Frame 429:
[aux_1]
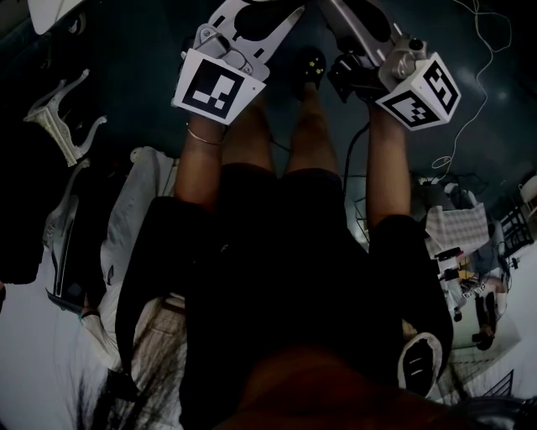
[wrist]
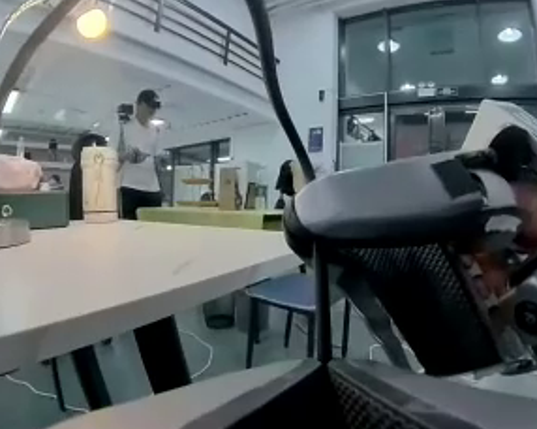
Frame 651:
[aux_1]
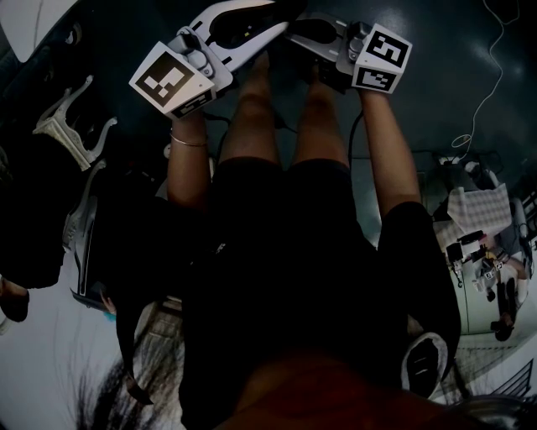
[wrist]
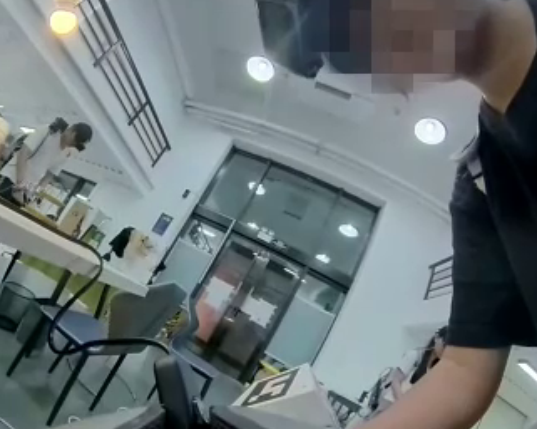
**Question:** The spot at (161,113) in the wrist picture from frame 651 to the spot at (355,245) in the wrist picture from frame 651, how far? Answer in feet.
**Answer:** 15.0

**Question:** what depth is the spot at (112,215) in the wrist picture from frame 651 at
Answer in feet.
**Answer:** 14.9

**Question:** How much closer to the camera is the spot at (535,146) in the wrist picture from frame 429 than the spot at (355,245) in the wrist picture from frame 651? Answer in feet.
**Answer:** 16.6

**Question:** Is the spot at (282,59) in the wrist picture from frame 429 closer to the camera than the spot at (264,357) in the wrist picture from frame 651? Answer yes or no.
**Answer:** no

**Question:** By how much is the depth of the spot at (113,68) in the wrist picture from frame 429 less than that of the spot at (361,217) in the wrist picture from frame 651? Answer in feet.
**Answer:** 8.3

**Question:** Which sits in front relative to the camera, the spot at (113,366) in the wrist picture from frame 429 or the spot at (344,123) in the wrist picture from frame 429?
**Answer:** spot at (113,366) in the wrist picture from frame 429

